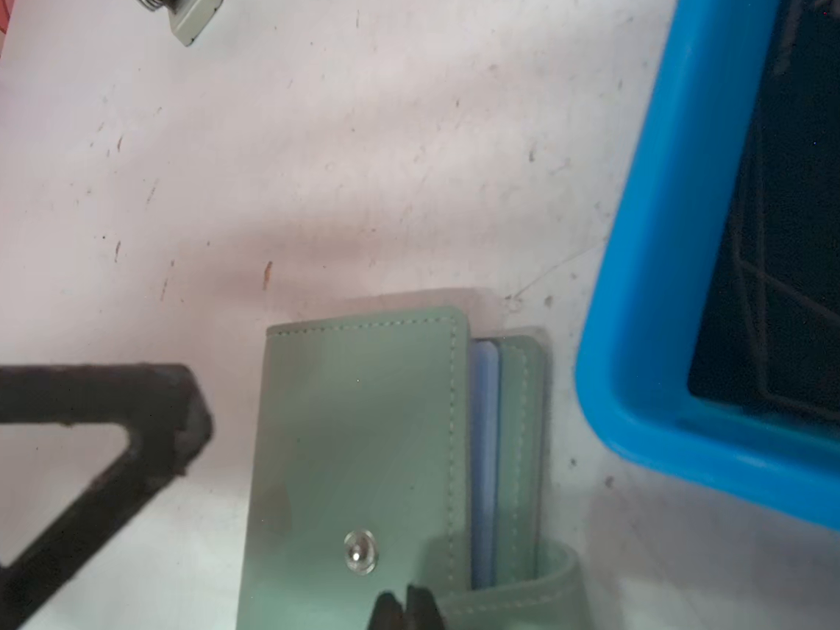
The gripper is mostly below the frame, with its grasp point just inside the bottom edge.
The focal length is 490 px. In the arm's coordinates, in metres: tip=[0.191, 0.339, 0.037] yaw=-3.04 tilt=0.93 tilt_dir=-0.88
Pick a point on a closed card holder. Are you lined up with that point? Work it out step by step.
Closed card holder: pixel (355, 430)
Where the gripper would land if lowered vertically: (459, 592)
Offset right in the image: about -0.017 m
Offset up in the image: about 0.034 m
Image right, in the arm's axes = (cos(yaw), sin(yaw)) = (cos(-3.04), sin(-3.04)) = (-0.995, -0.101)
Image up, in the arm's axes = (-sin(yaw), cos(yaw)) = (0.101, -0.995)
Move = offset right * image right + offset up * image up = -0.017 * (-0.995, -0.101) + 0.034 * (0.101, -0.995) = (0.020, -0.032) m
Goal = tip + move = (0.191, 0.339) + (0.020, -0.032) = (0.211, 0.307) m
Distance to move = sqrt(0.020^2 + (-0.032)^2) = 0.038 m
Lined up (within 0.02 m)? 0.038 >= 0.02, so no
